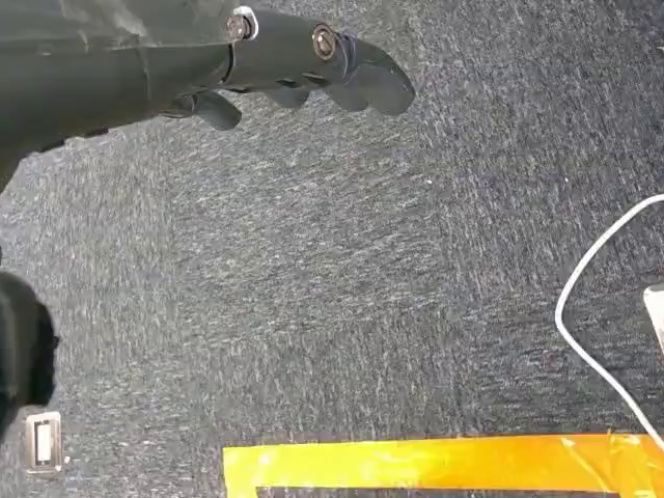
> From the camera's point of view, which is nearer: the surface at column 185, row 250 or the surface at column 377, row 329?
surface at column 377, row 329
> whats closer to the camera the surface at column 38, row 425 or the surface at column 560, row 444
surface at column 560, row 444
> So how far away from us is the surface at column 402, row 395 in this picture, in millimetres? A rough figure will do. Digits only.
493
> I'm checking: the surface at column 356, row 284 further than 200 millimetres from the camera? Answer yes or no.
yes
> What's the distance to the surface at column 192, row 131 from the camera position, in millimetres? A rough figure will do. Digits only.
673
